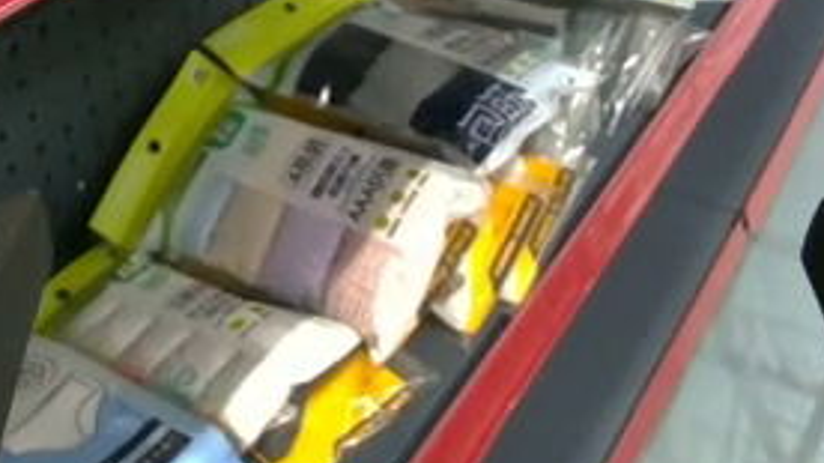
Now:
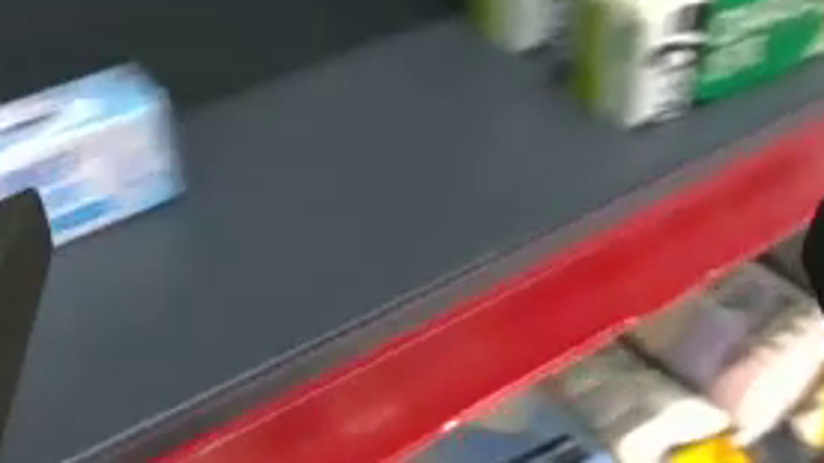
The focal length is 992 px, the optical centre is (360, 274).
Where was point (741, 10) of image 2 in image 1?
out of view
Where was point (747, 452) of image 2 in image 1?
[393, 366]
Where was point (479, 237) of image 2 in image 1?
out of view
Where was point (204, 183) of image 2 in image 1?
out of view
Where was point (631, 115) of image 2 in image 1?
out of view
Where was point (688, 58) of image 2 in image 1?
out of view
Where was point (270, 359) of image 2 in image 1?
out of view
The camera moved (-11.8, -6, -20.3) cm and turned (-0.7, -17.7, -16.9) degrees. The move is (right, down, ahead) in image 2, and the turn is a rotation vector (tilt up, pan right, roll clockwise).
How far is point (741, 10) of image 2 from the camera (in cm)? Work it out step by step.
Same point in image 1: out of view, so can't triangulate
Depth by eye ≈ 37.5 cm
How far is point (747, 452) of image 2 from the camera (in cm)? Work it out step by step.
Same point in image 1: (393, 366)
Lens distortion: small
Corrected for the turn = (393, 366) rotated by (0.7, 17.7, 16.9) degrees = (679, 411)
Disparity in x = 679 - 747 = -68 px
Pixels from centre = 679 - 360 = 319 px
Depth = (focal length * move right - pixels from centre * move ahead) / disparity = (992 * (-11.8) - 319 * (-20.3)) / (-68) = (-11705.6 - (-6475.7)) / (-68) = -5229.9 / (-68) = 76.9 cm
